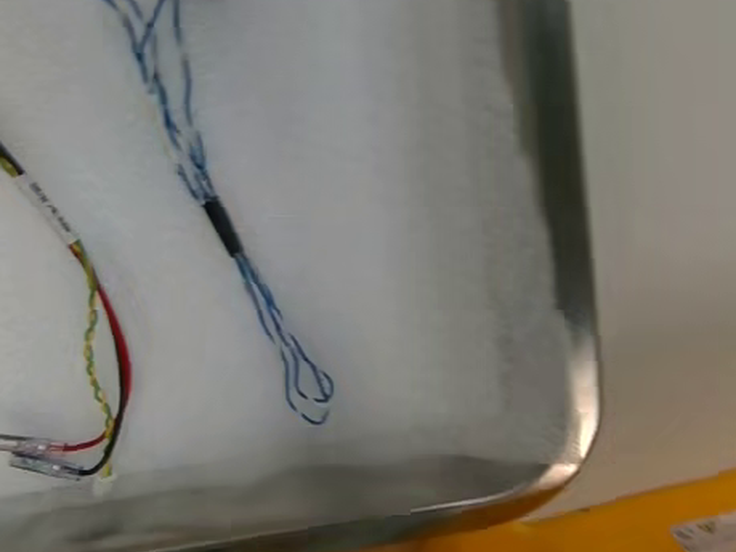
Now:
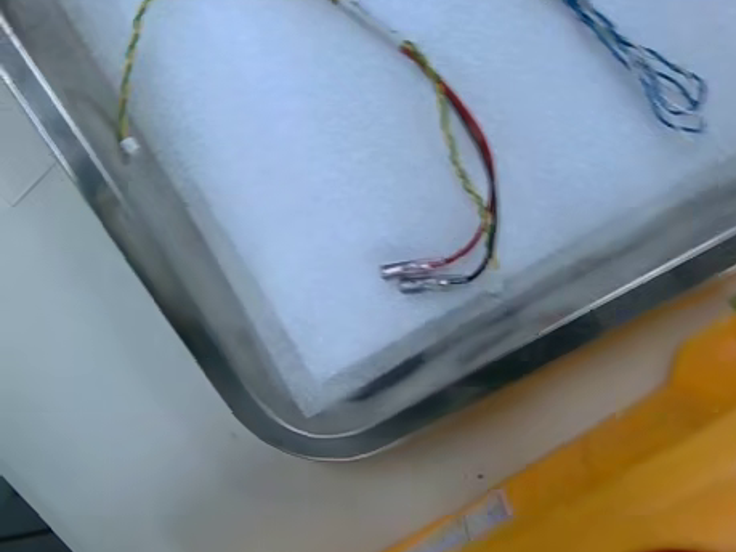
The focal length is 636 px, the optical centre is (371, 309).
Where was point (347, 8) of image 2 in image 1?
[23, 187]
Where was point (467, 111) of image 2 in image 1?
[118, 325]
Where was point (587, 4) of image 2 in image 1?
[255, 277]
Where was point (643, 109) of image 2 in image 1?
[280, 383]
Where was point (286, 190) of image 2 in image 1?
out of view
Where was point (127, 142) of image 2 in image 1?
out of view
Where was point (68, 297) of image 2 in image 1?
out of view
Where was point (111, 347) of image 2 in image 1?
out of view
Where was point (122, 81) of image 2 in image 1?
out of view
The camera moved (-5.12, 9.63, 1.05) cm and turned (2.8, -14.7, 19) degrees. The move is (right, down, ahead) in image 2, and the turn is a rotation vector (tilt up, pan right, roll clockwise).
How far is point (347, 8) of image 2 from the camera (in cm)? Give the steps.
Match in image 1: (23, 187)
Lens distortion: small
With the camera's turn undone = (23, 187) rotated by (-2.8, 14.7, -19) degrees = (198, 311)
Shift in y = 311 - 8 = 303 px
Pixels from centre = 311 - 309 = 2 px
Depth = (focal length × move down - pixels from centre × move ahead) / shift = (636 × 9.63 - 2 × 1.05) / 303 = (6124.68 - 2.1) / 303 = 6122.58 / 303 = 20.2 cm
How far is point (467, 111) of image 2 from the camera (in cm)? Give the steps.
Match in image 1: (118, 325)
Lens distortion: small
With the camera's turn undone = (118, 325) rotated by (-2.8, 14.7, -19) degrees = (312, 405)
Shift in y = 405 - 111 = 294 px
Pixels from centre = 405 - 309 = 96 px
Depth = (focal length × move down - pixels from centre × move ahead) / shift = (636 × 9.63 - 96 × 1.05) / 294 = (6124.68 - 100.8) / 294 = 6023.88 / 294 = 20.5 cm
